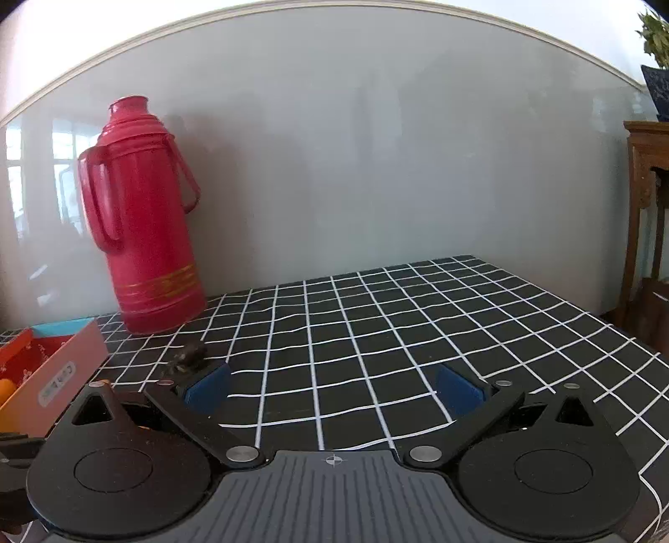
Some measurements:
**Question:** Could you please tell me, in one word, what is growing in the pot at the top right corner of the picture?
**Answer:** Plant

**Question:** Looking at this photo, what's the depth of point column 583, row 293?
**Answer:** about 0.656 metres

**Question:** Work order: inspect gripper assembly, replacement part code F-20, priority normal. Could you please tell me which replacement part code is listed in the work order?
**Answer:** Part code F-20

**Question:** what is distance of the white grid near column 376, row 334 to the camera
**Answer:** about 0.335 metres

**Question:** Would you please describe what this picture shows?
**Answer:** A black surface with a white grid pattern stands against a glossy pale wall, with a red flask and an open box on the left, part of a wooden stand with a plant on the right, and a black gripper in front.

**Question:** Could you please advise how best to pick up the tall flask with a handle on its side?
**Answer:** Grip it firmly by its side handle and keep it upright, as it may hold hot liquid.

